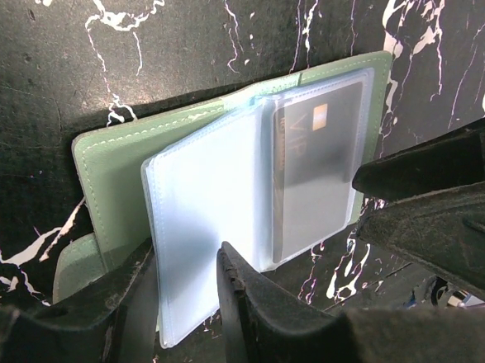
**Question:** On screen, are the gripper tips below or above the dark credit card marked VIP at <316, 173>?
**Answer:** below

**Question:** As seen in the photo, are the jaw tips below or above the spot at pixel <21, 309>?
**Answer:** above

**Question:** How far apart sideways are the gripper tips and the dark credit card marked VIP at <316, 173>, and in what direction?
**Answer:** right by 6.3 centimetres

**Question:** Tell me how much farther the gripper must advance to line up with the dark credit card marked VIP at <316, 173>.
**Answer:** 4.1 centimetres

